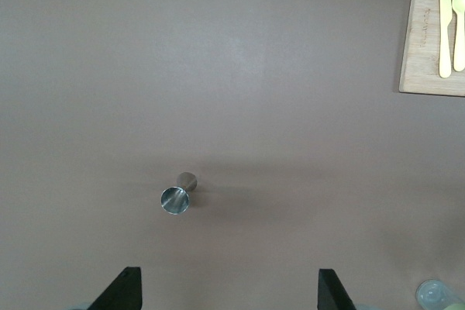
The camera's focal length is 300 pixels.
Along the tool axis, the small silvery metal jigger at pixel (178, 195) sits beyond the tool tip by 13 in.
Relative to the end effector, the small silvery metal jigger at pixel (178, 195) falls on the left.
